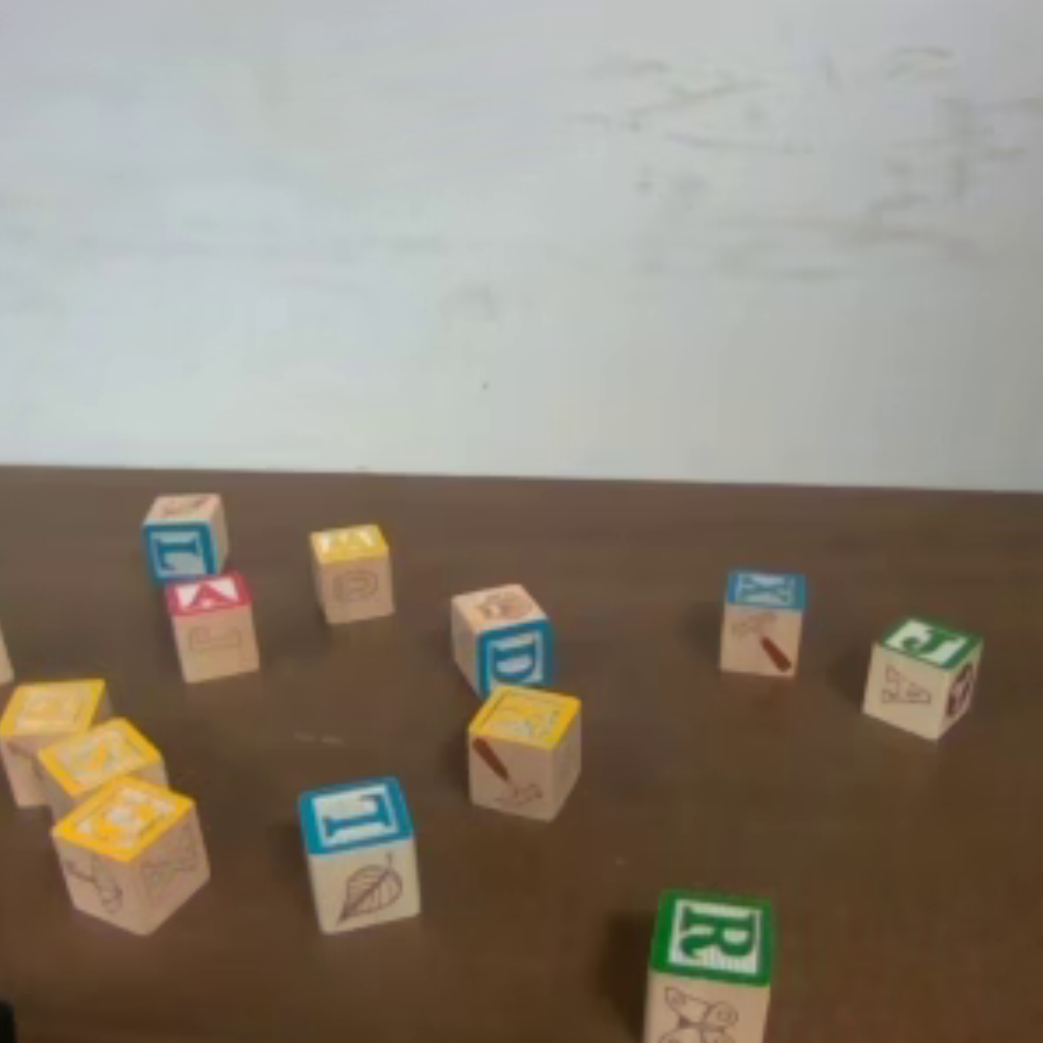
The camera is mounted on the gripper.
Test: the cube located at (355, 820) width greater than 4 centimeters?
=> no
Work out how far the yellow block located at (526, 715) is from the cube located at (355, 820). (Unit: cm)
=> ~7.4 centimeters
